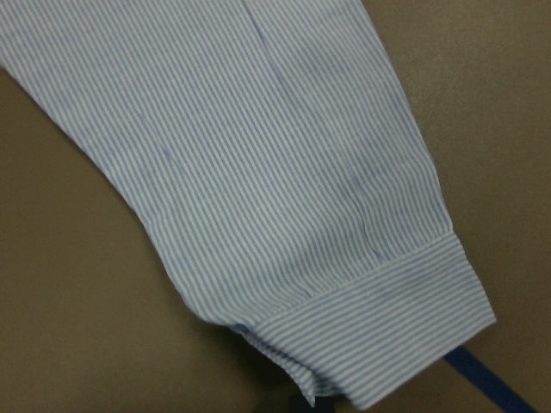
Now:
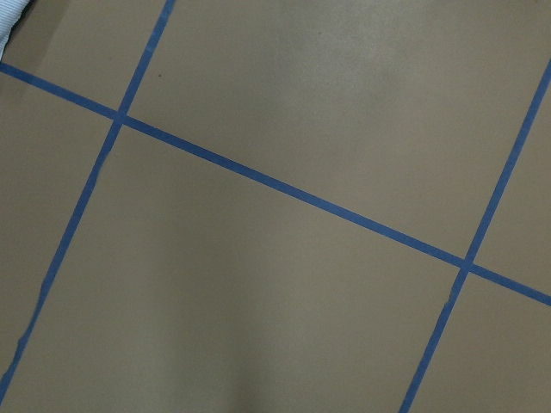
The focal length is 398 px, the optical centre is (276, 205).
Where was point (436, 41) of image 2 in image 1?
out of view
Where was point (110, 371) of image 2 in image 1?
out of view
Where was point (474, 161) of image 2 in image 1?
out of view
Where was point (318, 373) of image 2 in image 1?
out of view
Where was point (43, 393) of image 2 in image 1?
out of view
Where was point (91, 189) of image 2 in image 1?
out of view
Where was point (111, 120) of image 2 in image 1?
out of view
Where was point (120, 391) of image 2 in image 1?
out of view
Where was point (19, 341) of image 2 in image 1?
out of view
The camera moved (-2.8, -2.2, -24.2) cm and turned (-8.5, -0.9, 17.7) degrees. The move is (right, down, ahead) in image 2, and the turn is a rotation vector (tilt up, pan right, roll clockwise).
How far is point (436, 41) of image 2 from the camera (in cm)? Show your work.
In image 1: out of view, so can't triangulate
Estimated depth ≈ 42.5 cm
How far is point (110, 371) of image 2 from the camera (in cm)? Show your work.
In image 1: out of view, so can't triangulate
Estimated depth ≈ 41.8 cm
